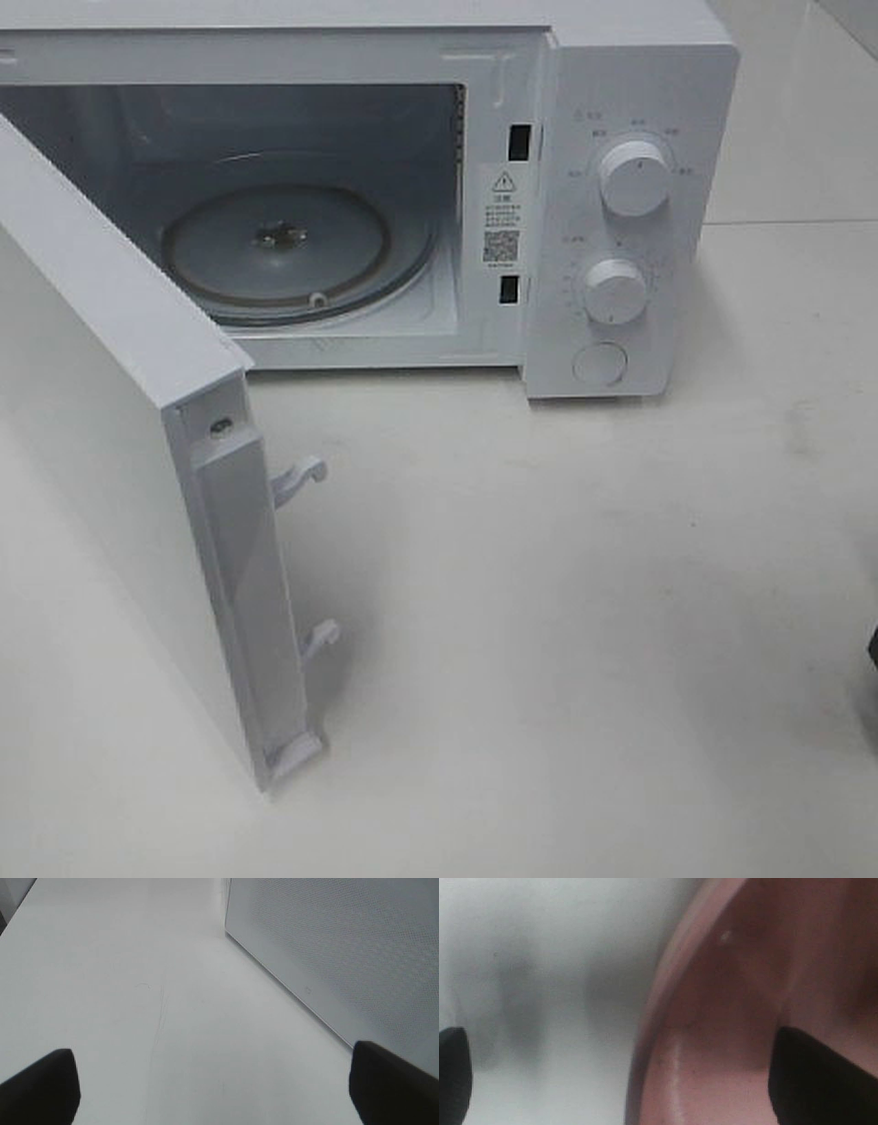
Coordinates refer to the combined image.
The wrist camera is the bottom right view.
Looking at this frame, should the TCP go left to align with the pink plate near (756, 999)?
no
